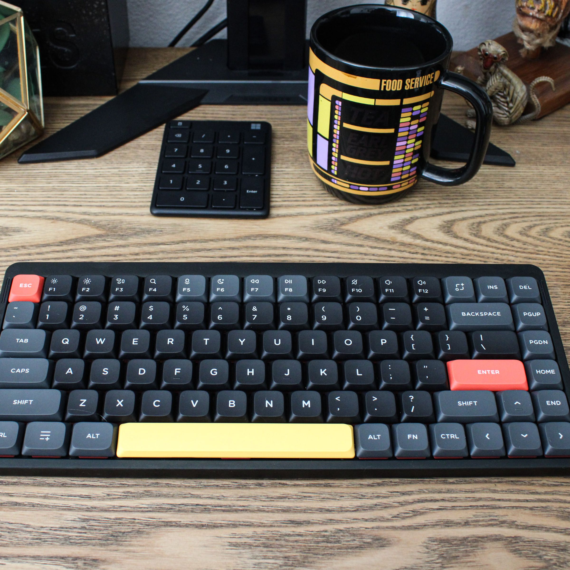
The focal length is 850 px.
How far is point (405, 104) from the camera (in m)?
0.501
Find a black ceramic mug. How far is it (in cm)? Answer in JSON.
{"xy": [382, 103], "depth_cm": 49.8}
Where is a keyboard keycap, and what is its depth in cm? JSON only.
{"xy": [236, 440], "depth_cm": 45.0}
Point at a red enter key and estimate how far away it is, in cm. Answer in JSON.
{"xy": [486, 375], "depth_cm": 47.1}
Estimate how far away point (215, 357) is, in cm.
47.4
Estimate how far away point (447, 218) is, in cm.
56.4
